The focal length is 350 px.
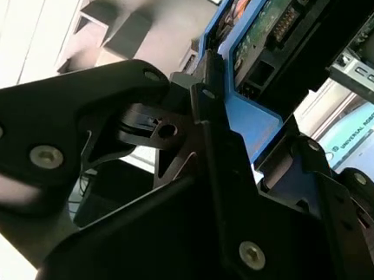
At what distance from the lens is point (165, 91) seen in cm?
11.5

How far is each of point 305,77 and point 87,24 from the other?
0.39m

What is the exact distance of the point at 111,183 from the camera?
1364 mm

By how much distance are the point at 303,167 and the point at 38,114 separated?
0.269ft

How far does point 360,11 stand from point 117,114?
3.55 inches

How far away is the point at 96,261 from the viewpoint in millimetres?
62

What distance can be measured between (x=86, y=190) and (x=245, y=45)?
1331 mm

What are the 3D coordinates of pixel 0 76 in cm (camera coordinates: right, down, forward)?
(-27.6, -9.5, 52.7)

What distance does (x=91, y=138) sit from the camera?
10.0cm

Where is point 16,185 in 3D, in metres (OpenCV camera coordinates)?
(-0.032, 0.008, 0.068)

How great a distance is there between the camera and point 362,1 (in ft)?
0.36

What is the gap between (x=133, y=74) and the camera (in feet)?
0.36

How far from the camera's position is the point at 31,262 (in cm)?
6.6

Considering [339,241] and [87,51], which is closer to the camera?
[339,241]

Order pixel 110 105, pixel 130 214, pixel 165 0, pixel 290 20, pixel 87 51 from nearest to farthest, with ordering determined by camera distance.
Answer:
pixel 130 214 < pixel 110 105 < pixel 290 20 < pixel 165 0 < pixel 87 51

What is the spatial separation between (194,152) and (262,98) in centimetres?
5.3

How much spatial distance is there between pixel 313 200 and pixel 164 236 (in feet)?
0.16

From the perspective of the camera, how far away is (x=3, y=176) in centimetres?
6.7

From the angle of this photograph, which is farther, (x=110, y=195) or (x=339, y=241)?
(x=110, y=195)

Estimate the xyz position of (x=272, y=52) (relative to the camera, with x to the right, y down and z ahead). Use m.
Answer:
(0.033, -0.034, 0.127)

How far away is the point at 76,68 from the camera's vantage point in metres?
0.50

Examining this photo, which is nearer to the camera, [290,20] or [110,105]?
[110,105]

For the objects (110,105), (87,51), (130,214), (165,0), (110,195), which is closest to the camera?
(130,214)
